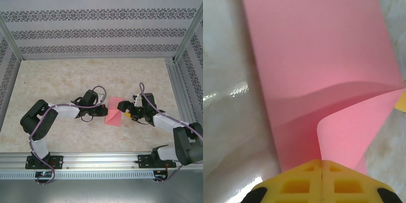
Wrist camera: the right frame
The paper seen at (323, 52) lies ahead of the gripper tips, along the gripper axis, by 8.4 cm.
